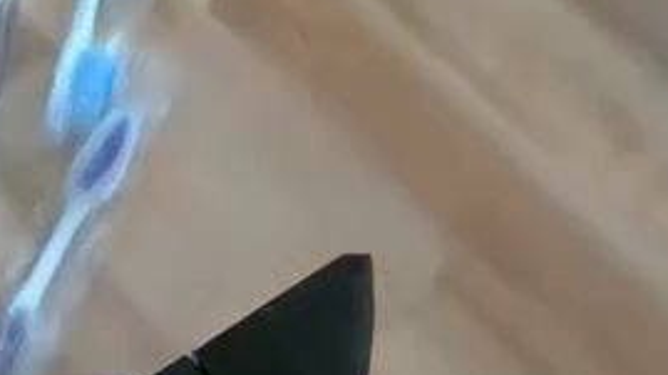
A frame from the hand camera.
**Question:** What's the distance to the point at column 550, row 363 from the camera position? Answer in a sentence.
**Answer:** Seen from the camera, the point at column 550, row 363 lies at a depth of 9.1 in.

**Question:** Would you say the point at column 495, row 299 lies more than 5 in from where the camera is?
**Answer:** yes

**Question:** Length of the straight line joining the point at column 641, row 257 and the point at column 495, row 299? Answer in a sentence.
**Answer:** distance from the point at column 641, row 257 to the point at column 495, row 299 is roughly 1.9 in

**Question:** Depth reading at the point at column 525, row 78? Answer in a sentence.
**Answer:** Relative to the camera, the point at column 525, row 78 sits at a depth of 10.2 in.

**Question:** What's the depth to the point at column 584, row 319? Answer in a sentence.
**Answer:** Seen from the camera, the point at column 584, row 319 lies at a depth of 9.3 in.

